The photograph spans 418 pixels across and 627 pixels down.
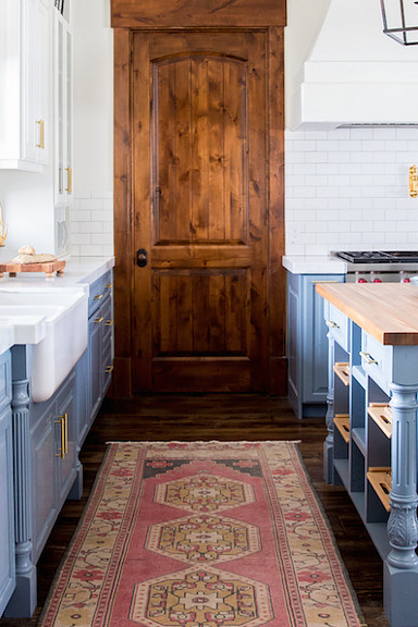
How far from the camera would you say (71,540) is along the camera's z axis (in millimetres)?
3135

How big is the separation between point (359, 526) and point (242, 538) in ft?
1.62

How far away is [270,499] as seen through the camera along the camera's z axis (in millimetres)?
3580

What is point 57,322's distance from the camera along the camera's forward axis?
8.36ft

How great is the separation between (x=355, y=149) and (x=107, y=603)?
3.65m

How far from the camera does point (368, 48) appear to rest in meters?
4.84

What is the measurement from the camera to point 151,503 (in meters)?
3.51

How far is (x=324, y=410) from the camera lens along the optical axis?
492cm

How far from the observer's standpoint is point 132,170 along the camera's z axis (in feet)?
17.7

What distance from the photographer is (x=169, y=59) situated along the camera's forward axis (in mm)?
5353

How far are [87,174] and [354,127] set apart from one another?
5.89ft

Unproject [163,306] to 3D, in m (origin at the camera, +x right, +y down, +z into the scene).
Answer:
(-0.31, -0.05, 5.50)

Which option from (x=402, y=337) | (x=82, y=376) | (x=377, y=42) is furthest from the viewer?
(x=377, y=42)

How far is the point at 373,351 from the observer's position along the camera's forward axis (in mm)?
2792

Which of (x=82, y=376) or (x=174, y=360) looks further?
(x=174, y=360)

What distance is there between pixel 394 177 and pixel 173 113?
153cm

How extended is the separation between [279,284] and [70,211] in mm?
1481

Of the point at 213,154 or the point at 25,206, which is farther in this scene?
the point at 213,154

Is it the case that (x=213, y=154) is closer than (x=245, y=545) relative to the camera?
No

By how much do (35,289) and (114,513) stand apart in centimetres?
101

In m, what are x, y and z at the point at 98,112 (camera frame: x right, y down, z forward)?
(-0.74, -1.34, 5.36)

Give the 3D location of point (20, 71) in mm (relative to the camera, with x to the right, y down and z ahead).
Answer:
(-927, -1188, 3930)

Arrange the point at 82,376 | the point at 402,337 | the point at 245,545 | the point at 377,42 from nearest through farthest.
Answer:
the point at 402,337 < the point at 245,545 < the point at 82,376 < the point at 377,42
